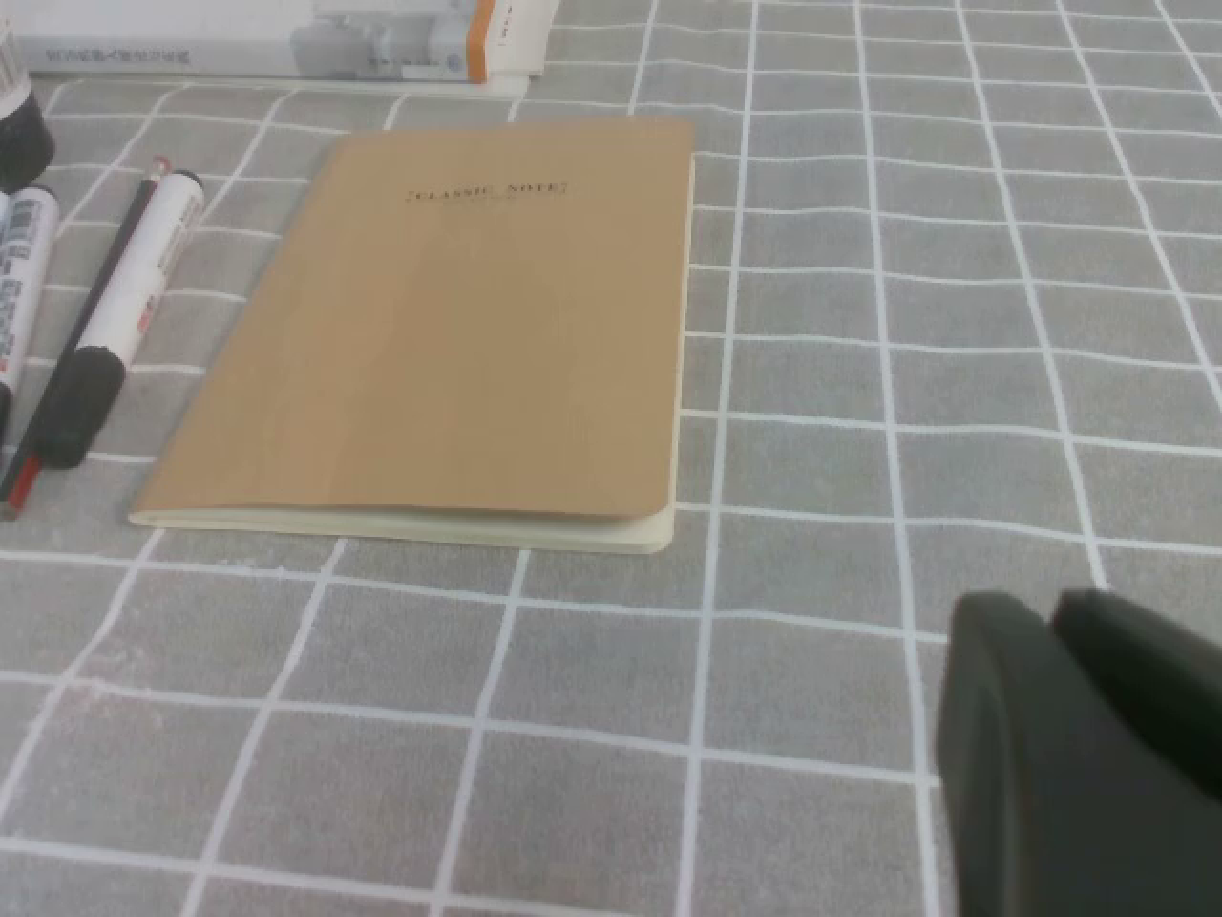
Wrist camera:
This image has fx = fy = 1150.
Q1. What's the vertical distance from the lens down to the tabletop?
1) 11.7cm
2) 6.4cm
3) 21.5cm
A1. 3)

